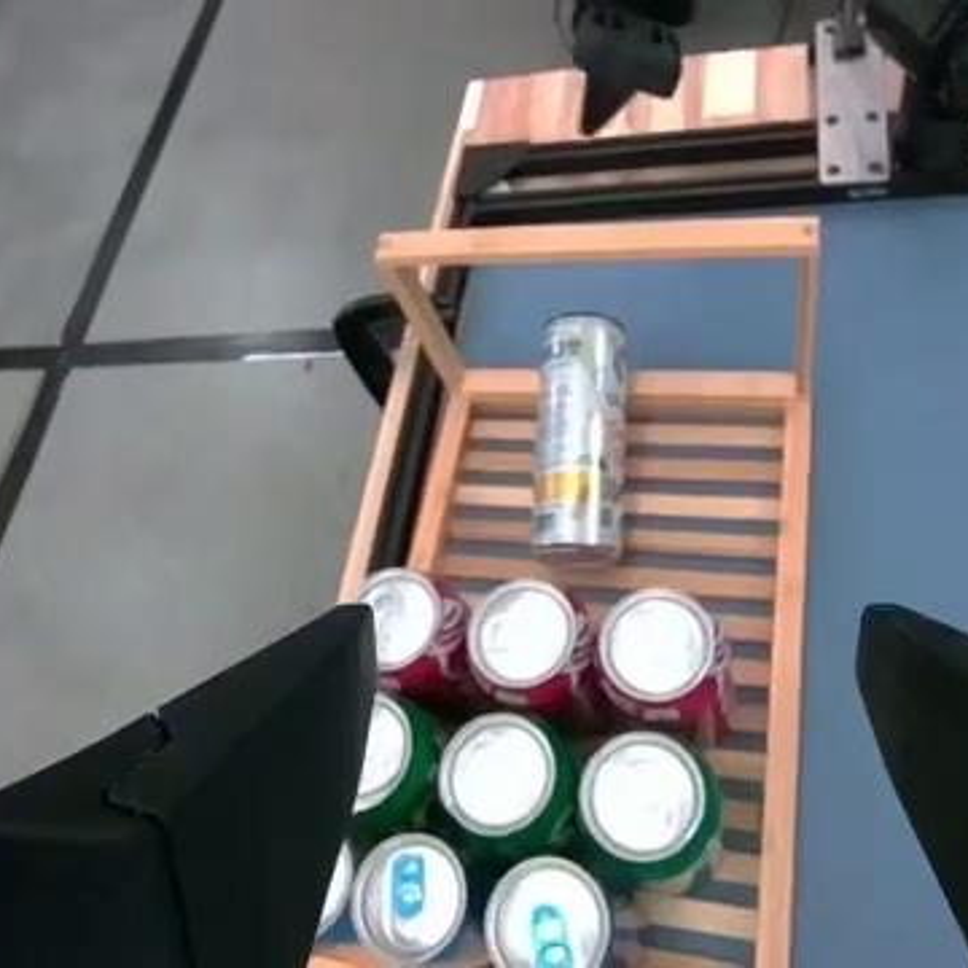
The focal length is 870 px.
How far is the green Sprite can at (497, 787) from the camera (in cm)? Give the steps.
True span ~ 6.2 cm
Edges: (439, 787), (576, 787)
Span in pixels = 576 - 439 = 137 px
Distance from the camera = focal length * true span / span in pixels = 870 * 6.2 / 137 = 39.4 cm
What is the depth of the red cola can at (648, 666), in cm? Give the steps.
True span ~ 6.1 cm
Edges: (600, 666), (730, 666)
Span in pixels = 730 - 600 = 130 px
Distance from the camera = focal length * true span / span in pixels = 870 * 6.1 / 130 = 40.8 cm
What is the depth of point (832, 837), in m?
0.466
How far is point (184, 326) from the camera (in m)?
1.921
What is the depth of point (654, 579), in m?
0.553
